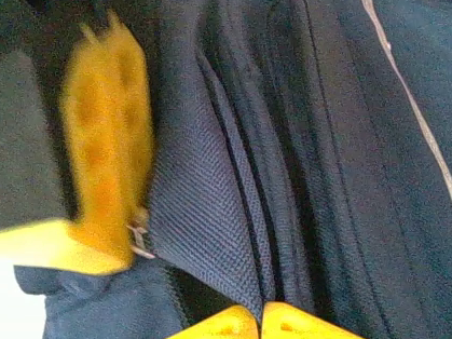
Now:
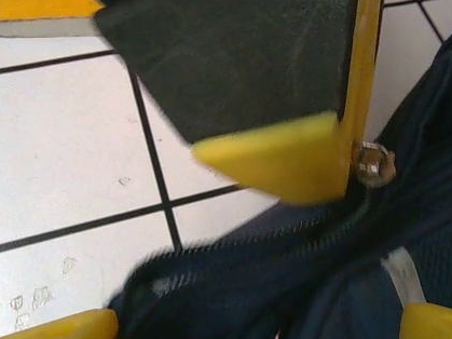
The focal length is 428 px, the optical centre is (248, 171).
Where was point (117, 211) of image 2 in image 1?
hidden
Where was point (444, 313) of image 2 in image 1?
on the gripper
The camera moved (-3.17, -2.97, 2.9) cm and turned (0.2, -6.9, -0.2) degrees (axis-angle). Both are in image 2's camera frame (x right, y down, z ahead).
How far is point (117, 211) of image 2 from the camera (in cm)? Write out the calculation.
Same point in image 1: hidden, so can't triangulate
Estimated depth ≈ 20.8 cm
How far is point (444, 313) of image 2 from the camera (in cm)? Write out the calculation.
Same point in image 1: it moves with the camera, so can't triangulate
Estimated depth ≈ 8.3 cm
